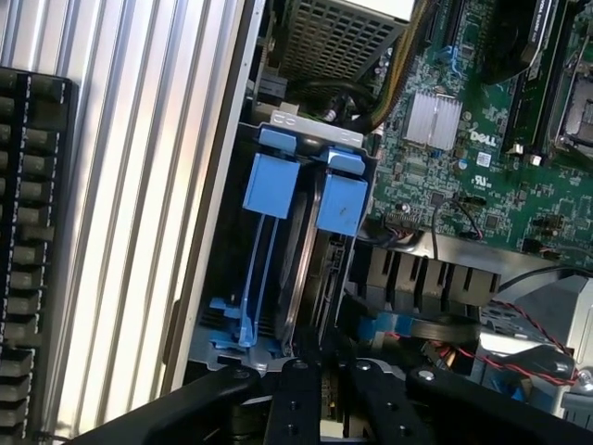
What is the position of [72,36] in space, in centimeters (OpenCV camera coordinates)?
(-18.4, -15.7, 29.7)

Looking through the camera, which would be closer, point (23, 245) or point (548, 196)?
point (23, 245)

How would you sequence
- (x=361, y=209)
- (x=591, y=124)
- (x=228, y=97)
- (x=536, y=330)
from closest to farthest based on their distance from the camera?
1. (x=228, y=97)
2. (x=361, y=209)
3. (x=536, y=330)
4. (x=591, y=124)

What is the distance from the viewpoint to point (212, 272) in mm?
204

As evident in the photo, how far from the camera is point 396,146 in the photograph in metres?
0.318

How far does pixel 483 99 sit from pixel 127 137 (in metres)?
0.316

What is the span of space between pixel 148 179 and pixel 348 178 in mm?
210

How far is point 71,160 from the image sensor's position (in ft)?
0.995

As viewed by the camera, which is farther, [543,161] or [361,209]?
[543,161]

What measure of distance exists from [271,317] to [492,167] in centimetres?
25.3

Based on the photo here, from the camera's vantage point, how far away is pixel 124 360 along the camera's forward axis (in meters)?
0.325

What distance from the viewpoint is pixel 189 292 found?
0.500 feet

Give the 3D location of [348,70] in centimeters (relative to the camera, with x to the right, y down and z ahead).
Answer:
(3.3, -9.8, 22.8)

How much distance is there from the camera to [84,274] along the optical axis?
0.313m

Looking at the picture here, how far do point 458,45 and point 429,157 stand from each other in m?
0.102

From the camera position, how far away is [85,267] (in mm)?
313

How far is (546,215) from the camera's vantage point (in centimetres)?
34.4

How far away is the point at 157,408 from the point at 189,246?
24.8 cm

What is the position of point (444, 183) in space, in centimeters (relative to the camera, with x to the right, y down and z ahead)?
(13.3, -3.9, 32.7)

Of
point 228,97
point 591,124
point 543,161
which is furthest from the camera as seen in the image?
point 591,124

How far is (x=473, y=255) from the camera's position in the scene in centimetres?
34.9

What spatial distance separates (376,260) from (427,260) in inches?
1.46

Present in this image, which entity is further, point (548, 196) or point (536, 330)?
point (548, 196)
